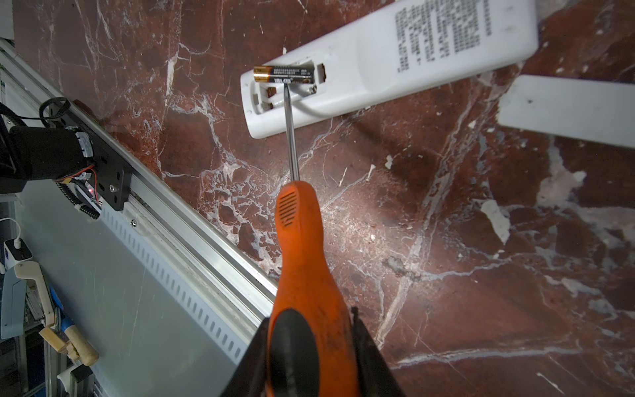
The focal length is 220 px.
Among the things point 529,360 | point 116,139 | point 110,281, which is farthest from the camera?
point 110,281

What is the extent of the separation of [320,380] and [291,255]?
4.0 cm

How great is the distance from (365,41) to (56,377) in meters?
0.93

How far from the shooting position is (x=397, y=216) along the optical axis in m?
0.17

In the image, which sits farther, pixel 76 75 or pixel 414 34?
pixel 76 75

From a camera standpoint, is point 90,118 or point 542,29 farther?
point 90,118

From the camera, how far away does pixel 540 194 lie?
0.13 metres

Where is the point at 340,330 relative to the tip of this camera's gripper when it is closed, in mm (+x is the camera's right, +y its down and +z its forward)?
(11, -12, -23)

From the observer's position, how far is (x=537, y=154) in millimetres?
127

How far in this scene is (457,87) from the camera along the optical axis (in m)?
0.14

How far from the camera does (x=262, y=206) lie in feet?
0.71

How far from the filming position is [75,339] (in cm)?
45.0

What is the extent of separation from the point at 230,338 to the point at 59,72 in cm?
44.2

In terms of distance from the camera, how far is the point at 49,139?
27.6 centimetres

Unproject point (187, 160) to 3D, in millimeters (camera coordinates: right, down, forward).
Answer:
(-137, -42, 251)

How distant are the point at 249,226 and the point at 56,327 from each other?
0.56 meters

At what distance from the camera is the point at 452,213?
150 millimetres

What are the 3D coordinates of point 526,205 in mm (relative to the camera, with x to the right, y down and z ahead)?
(129, 3, 133)

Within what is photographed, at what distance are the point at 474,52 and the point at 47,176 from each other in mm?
450

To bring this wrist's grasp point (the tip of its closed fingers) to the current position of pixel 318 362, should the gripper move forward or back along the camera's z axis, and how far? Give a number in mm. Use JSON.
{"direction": "back", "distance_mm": 30}

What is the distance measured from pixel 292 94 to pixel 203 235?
18.4 centimetres

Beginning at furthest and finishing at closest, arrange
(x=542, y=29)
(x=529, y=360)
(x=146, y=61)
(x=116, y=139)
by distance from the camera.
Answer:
(x=116, y=139)
(x=146, y=61)
(x=529, y=360)
(x=542, y=29)

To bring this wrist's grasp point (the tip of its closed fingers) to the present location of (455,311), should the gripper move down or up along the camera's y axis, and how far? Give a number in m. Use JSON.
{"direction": "down", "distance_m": 0.024}

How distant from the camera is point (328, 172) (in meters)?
0.18

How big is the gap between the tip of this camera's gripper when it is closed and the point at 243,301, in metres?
0.18

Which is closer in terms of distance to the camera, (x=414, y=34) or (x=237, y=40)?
(x=414, y=34)

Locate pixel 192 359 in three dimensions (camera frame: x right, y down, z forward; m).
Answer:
(-0.162, 0.206, 0.309)
